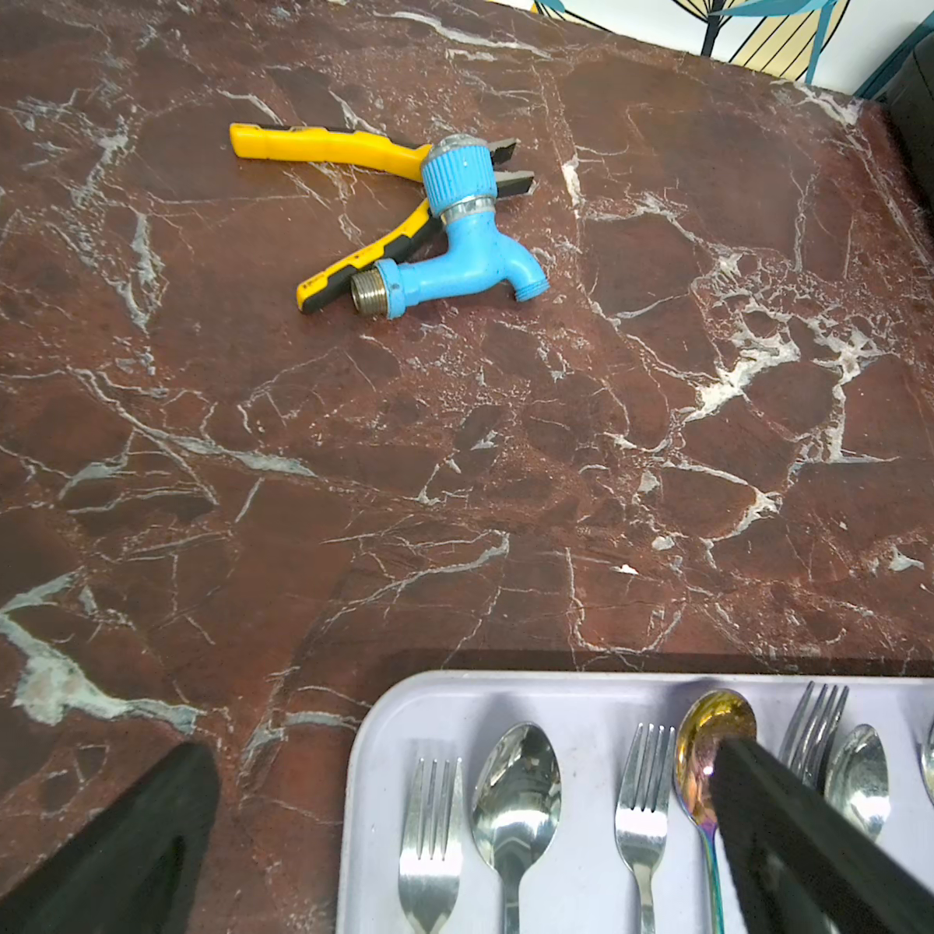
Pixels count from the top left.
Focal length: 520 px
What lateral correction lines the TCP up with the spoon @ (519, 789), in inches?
Right by 0.8 in.
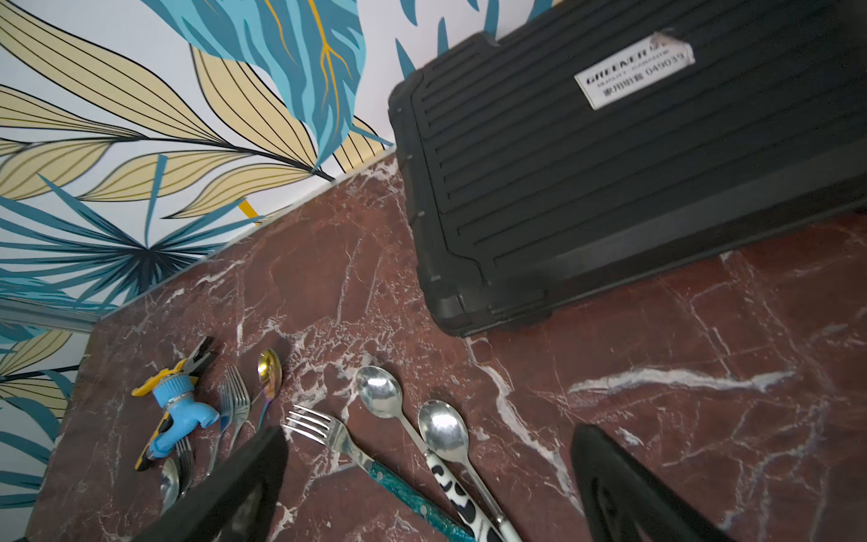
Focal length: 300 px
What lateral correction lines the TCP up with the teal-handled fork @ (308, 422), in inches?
Left by 5.1 in.
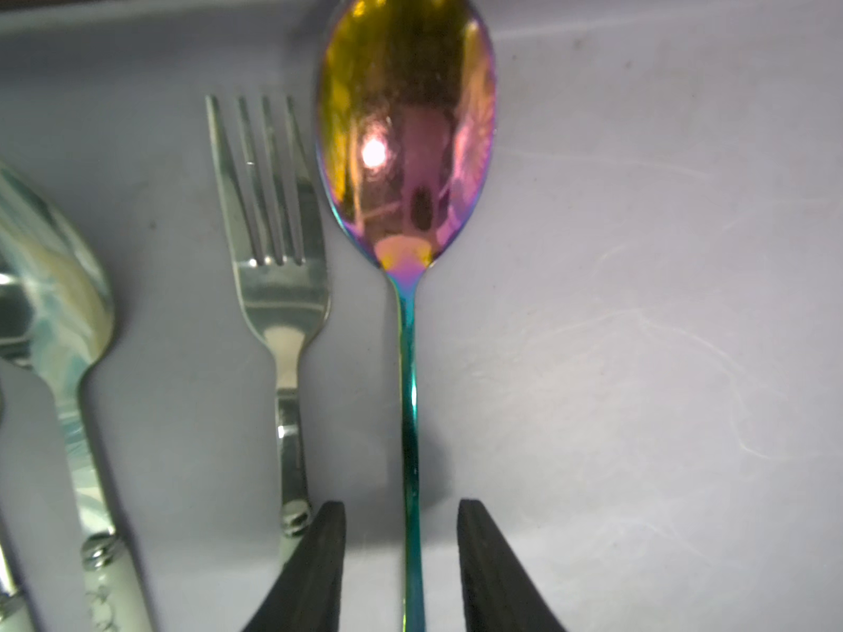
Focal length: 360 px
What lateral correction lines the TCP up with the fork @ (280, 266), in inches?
Left by 1.2 in.
